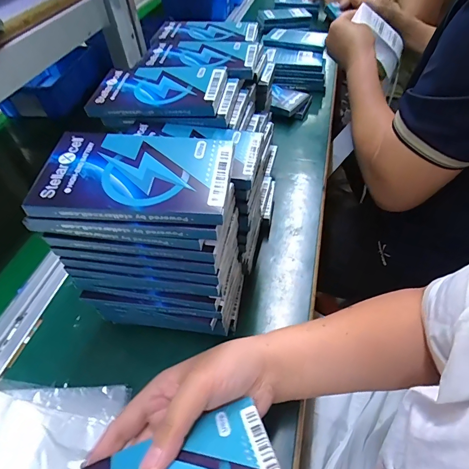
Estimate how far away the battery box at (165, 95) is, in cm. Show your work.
Edges: (94, 93), (223, 91)
True span ≈ 13.7 cm
Span in the image = √((223 − 94)² + (93 − 91)²) = 129 px
Focal length ≈ 350 px
Depth = focal length × true span ÷ span in the image = 350 × 13.7 ÷ 129 = 37.2 cm
